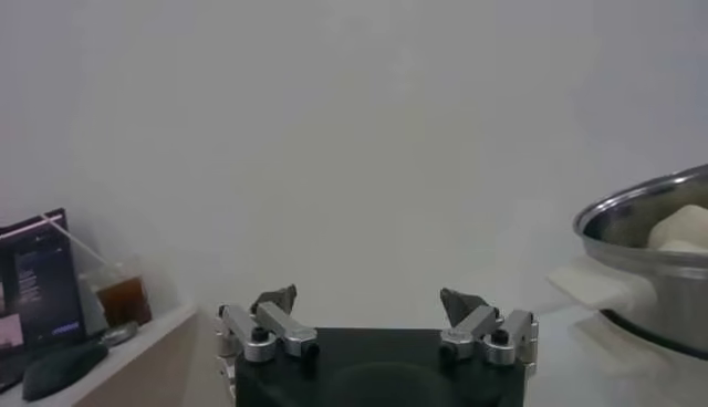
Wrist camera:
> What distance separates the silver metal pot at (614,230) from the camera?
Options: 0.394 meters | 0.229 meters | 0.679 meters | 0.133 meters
0.394 meters
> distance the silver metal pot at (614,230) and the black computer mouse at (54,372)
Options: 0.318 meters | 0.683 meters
0.683 meters
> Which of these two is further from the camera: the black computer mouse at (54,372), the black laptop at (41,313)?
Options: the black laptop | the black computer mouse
the black laptop
